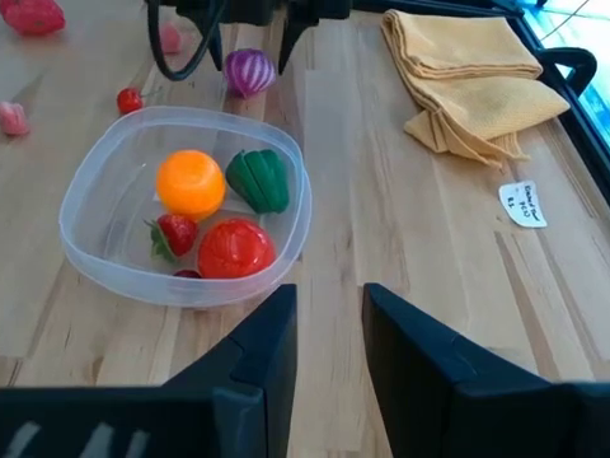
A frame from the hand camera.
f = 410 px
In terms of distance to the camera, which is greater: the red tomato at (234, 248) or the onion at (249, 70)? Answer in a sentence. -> My answer is the onion.
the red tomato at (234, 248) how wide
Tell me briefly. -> About 5.2 centimeters across.
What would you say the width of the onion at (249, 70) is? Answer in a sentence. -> That'd be about 5.4 centimeters.
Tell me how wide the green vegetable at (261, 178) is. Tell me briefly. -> 4.8 centimeters or so.
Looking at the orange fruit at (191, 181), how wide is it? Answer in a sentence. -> I'd estimate 5.3 centimeters.
